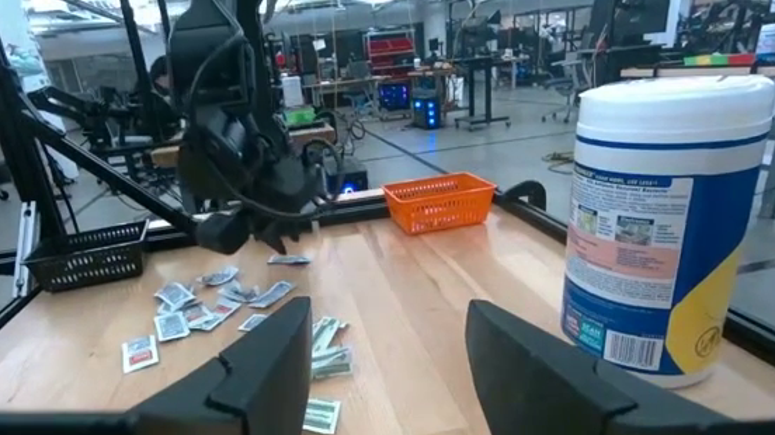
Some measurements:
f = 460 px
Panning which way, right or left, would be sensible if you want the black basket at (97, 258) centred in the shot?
Left.
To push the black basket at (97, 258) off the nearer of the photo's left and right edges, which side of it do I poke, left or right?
Right.
